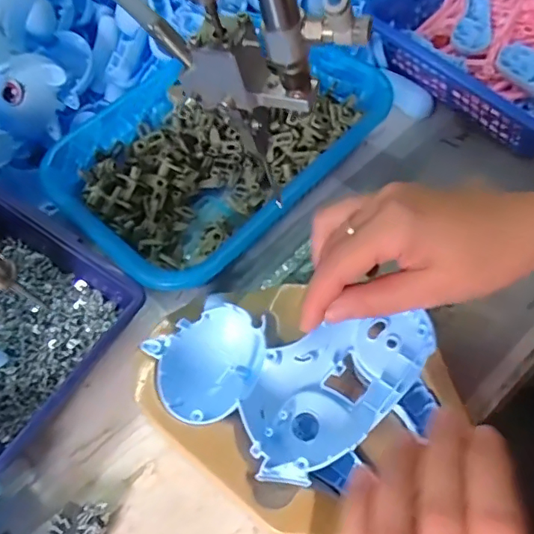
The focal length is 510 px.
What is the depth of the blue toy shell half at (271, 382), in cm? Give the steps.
Opposite edges: (141, 344), (424, 365)
Actual size ~ 16.5 cm
Size in the image = sqrt((424 - 141)**2 + (365 - 344)**2) = 284 px
Distance = focal length * actual size / size in the image = 510 * 16.5 / 284 = 29.6 cm
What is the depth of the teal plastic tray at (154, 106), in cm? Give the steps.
Opposite edges: (109, 258), (335, 46)
Actual size ~ 26.0 cm
Size in the image = sqrt((335 - 109)**2 + (258 - 46)**2) = 310 px
Distance = focal length * actual size / size in the image = 510 * 26.0 / 310 = 42.8 cm
